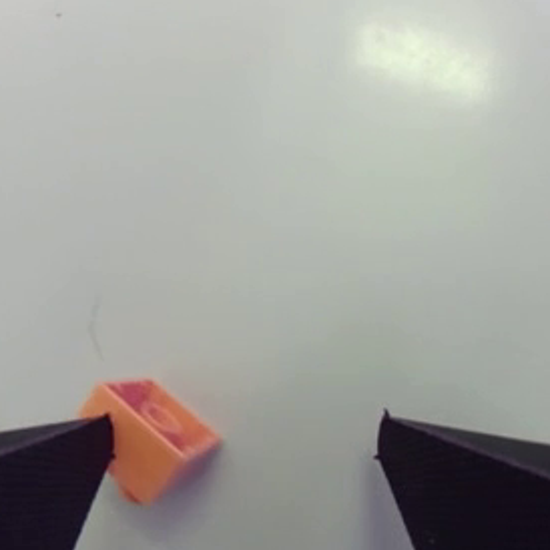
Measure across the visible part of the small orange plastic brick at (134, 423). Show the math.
True size ≈ 3.0 cm
Endpoints: (101, 385), (177, 473)
Apparent size = √((177 - 101)² + (473 - 385)²) = 116 px
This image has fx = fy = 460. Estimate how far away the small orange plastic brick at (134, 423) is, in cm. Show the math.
Distance = focal length × true size / apparent size = 460 × 3.0 / 116 = 11.9 cm
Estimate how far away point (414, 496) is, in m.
0.091
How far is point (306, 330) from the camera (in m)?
0.137
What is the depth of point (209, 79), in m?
0.154
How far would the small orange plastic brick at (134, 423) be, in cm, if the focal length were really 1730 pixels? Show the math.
Distance = focal length × true size / apparent size = 1730 × 3.0 / 116 = 44.7 cm
